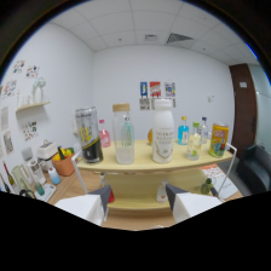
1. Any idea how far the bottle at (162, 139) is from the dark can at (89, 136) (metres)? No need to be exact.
0.17
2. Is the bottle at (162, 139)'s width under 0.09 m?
Yes.
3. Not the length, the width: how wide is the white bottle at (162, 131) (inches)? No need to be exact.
2
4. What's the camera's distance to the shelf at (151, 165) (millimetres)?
245
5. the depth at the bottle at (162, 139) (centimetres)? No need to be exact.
23
